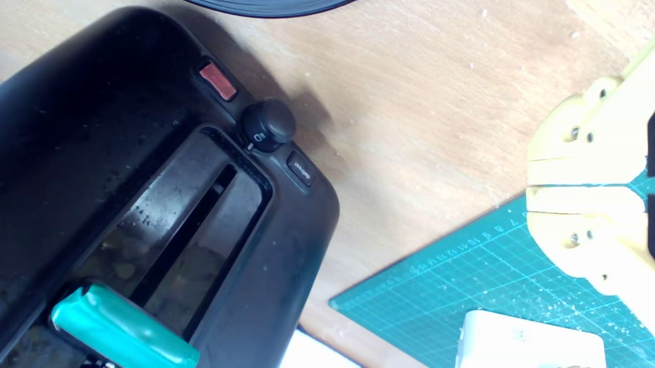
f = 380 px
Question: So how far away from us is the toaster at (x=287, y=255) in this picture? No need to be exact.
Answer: 274 mm

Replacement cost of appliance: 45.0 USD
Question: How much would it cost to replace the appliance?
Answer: Replacing the appliance would cost 45.0 USD.

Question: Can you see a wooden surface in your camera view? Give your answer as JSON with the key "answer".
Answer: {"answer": "yes"}

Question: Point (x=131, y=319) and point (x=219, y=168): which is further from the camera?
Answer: point (x=219, y=168)

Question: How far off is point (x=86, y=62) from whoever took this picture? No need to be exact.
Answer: 216 mm

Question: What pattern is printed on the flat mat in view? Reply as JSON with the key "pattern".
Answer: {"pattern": "grid"}

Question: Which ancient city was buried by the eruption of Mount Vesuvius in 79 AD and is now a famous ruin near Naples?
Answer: The city was Pompeii.

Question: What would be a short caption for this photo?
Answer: Black toaster on a wooden surface

